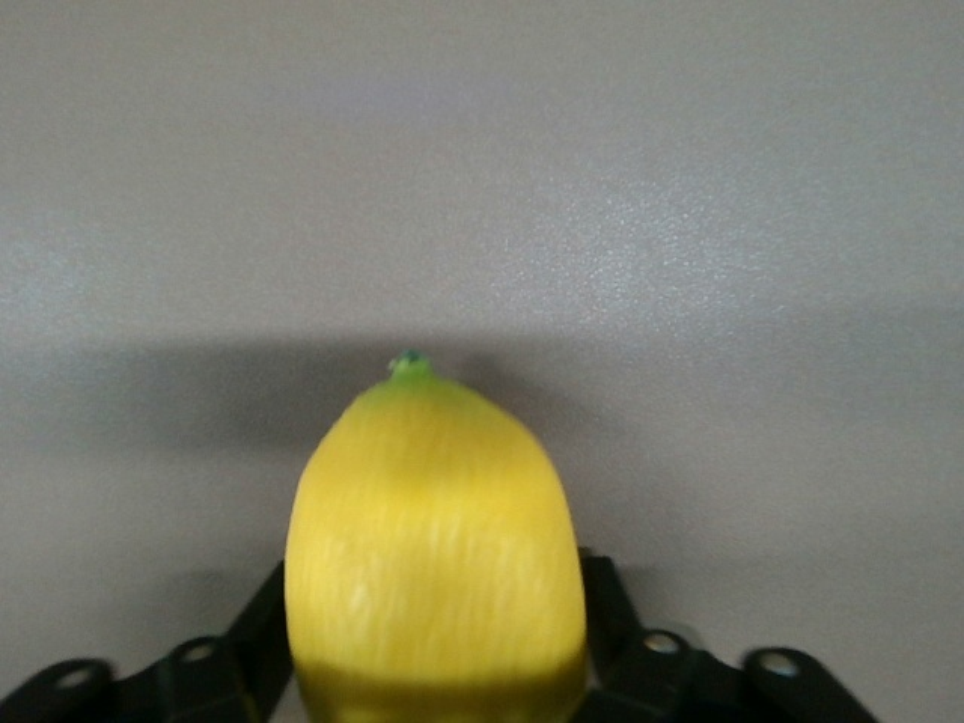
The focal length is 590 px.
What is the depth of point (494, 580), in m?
0.101
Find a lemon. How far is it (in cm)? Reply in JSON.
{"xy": [433, 580], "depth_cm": 9.9}
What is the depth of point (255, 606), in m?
0.128
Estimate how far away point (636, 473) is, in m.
0.149
